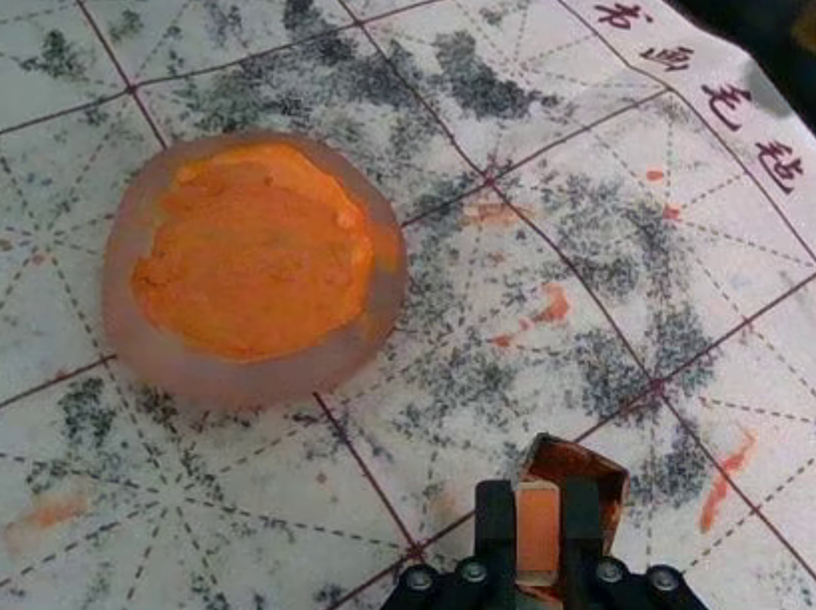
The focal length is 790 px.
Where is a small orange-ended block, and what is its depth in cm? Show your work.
Pixel: (535, 495)
Edges: (538, 481), (538, 585)
Size in the image = 585 − 481 = 104 px
Real size ≈ 2.0 cm
Distance from the camera = focal length × real size ÷ size in the image = 790 × 2.0 ÷ 104 = 15.2 cm
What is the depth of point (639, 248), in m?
0.295
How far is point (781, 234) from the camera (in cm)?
31.6
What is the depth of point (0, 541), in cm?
20.4
